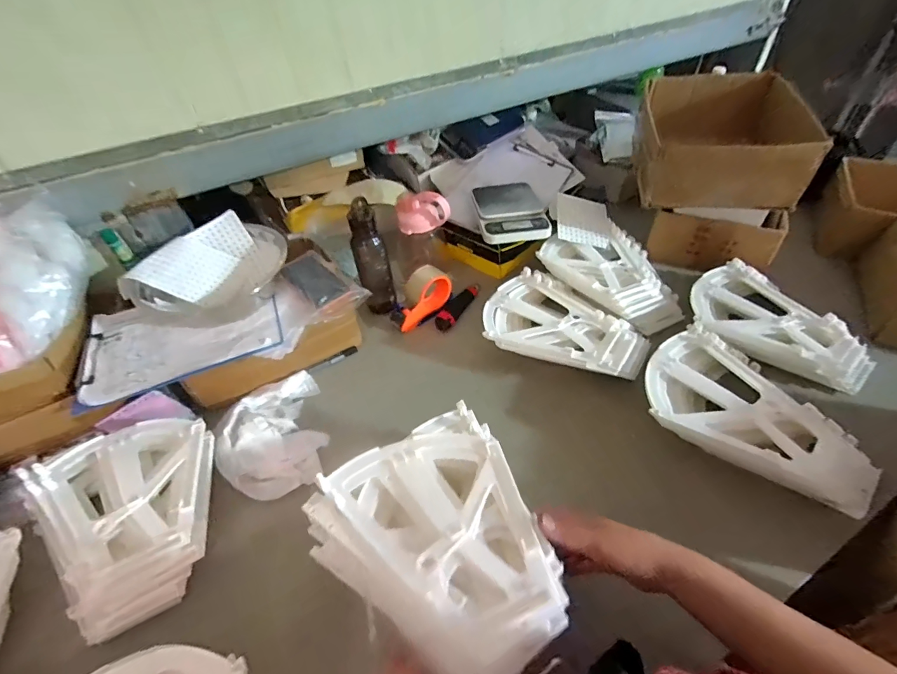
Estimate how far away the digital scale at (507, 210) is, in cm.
91.7
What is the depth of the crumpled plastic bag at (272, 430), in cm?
68.6
